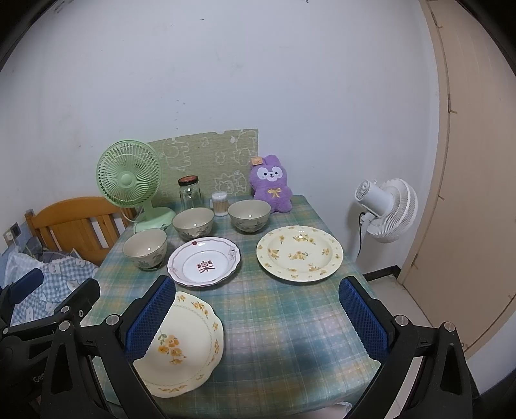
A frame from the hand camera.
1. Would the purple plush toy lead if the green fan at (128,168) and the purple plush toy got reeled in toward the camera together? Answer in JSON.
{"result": "no"}
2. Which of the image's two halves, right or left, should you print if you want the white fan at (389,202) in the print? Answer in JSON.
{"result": "right"}
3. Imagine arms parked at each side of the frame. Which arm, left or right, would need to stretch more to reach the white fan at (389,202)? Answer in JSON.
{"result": "left"}
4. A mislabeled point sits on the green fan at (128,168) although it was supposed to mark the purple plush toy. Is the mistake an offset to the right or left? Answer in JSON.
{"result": "left"}
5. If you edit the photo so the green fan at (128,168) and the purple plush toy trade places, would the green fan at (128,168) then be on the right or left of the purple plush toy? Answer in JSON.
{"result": "right"}
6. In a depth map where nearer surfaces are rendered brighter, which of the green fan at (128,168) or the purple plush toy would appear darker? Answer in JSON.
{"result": "the purple plush toy"}
